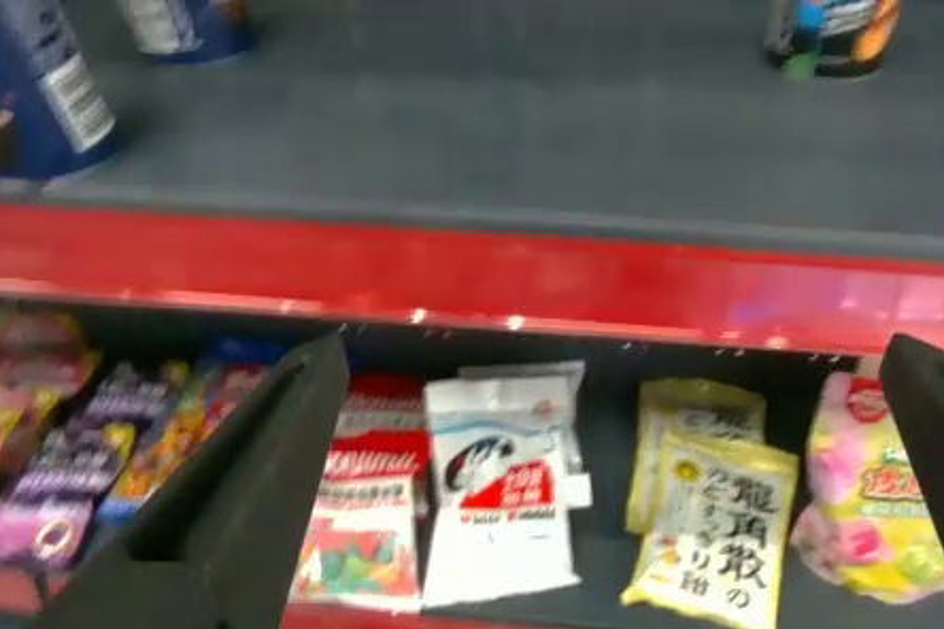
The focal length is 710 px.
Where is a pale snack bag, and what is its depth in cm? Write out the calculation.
Pixel: (713, 551)
Endpoints: (656, 515), (783, 548)
Apparent span = √((783 - 656)² + (548 - 515)²) = 131 px
Actual span ≈ 11.8 cm
Depth = focal length × actual span / apparent span = 710 × 11.8 / 131 = 64.0 cm
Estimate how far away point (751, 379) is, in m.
0.780
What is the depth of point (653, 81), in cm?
40.1
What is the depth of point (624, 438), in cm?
74.7
